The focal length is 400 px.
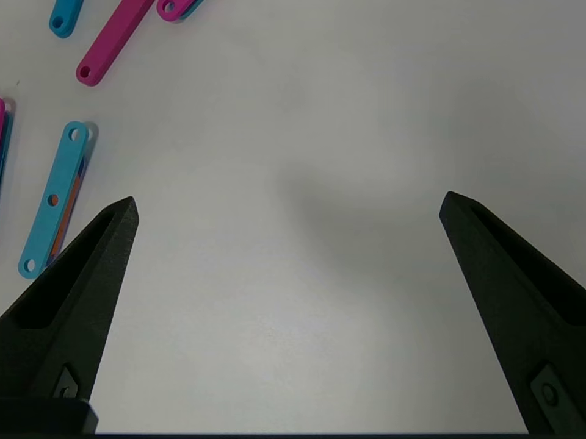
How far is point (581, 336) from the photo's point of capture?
77 mm

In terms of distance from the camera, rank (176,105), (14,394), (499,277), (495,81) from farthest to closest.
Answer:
1. (176,105)
2. (495,81)
3. (499,277)
4. (14,394)

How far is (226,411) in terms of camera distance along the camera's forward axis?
247mm

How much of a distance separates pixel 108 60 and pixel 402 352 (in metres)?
0.281

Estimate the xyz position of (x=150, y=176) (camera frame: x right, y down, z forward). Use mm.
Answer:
(-101, -30, 273)

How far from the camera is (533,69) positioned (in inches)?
9.45

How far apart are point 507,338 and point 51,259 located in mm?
290

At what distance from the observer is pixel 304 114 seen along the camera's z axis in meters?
0.259

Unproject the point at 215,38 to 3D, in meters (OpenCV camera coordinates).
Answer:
(-0.054, -0.127, 0.275)

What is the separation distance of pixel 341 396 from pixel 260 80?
0.677ft

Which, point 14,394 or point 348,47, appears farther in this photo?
point 348,47

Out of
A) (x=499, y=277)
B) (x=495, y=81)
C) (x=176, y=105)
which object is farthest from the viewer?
(x=176, y=105)

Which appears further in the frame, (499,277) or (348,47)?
(348,47)

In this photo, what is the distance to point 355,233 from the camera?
0.245 m

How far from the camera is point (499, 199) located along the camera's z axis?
9.25 inches

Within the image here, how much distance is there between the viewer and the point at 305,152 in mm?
256

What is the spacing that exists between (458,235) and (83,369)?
0.103 meters

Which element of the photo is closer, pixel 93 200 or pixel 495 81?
pixel 495 81

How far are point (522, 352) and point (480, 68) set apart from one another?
20.4 cm

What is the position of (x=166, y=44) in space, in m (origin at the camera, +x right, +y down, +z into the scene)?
(-0.092, -0.127, 0.281)

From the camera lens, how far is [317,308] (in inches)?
9.62

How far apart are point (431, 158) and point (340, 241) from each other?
0.073 m

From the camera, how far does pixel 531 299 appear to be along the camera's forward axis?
0.085 metres
